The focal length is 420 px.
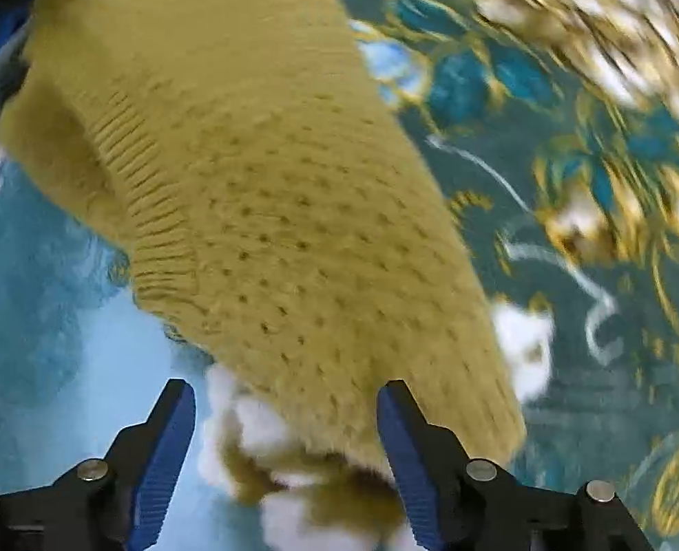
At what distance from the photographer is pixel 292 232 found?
0.14m

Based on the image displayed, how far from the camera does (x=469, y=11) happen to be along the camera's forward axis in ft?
0.64

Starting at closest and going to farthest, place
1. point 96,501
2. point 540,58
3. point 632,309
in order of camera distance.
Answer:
point 96,501 → point 632,309 → point 540,58

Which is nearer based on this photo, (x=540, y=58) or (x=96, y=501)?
(x=96, y=501)

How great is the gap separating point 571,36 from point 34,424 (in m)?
0.38

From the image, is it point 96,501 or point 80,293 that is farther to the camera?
point 80,293

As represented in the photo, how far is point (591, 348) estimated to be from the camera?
0.473 ft

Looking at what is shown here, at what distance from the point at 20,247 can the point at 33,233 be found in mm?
16

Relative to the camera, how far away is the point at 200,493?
0.522ft

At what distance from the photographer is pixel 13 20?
14.3 cm

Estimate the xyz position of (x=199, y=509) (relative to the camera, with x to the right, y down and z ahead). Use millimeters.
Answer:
(-58, 103, 158)

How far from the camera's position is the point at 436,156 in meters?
0.17

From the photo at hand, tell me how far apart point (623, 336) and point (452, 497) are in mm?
119

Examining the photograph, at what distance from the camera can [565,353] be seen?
14.6cm

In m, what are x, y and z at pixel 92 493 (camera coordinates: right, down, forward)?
(-0.044, 0.041, 0.061)

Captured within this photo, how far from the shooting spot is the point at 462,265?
0.456 ft

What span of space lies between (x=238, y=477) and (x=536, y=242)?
15.4cm
